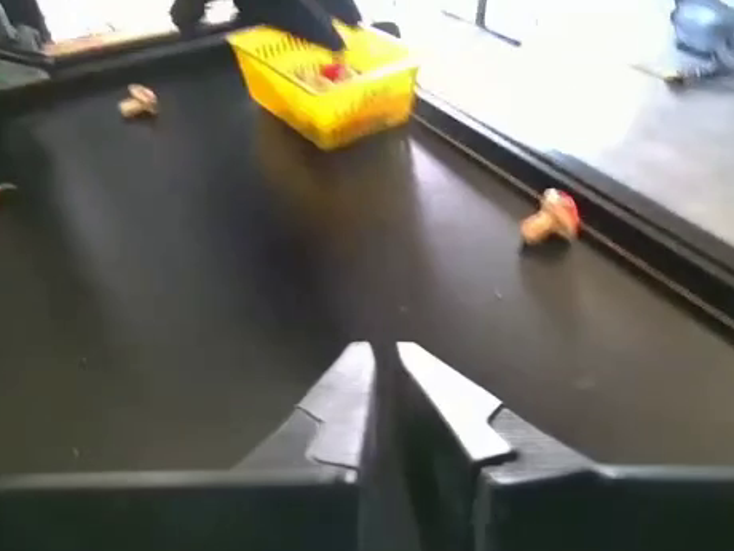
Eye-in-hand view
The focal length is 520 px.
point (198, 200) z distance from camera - 374 mm
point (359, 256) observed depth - 328 mm
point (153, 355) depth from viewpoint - 270 mm
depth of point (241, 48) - 439 mm
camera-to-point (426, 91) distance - 458 mm
